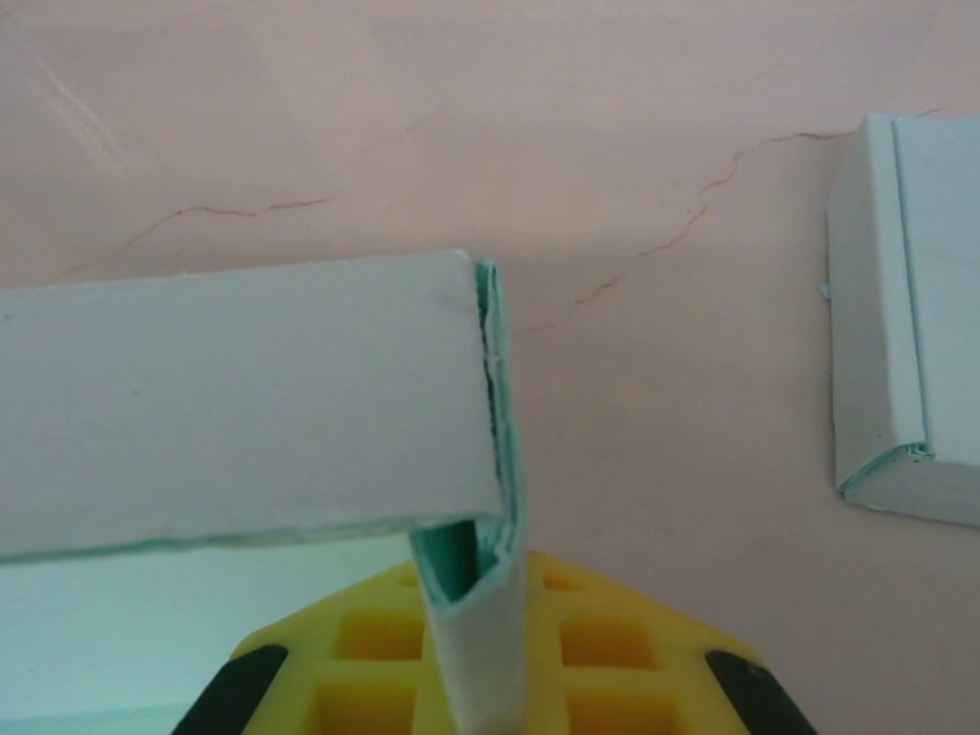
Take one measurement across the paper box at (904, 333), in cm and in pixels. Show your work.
Real span ≈ 10.8 cm
Opposite edges: (904, 118), (904, 512)
Span in pixels = 512 - 118 = 394 px
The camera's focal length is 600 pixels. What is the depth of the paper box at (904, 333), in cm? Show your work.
Depth = focal length × real span / span in pixels = 600 × 10.8 / 394 = 16.4 cm
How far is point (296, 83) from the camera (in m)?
0.286
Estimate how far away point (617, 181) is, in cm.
22.7
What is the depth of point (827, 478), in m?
0.169
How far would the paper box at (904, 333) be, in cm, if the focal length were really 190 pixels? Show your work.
Depth = focal length × real span / span in pixels = 190 × 10.8 / 394 = 5.2 cm
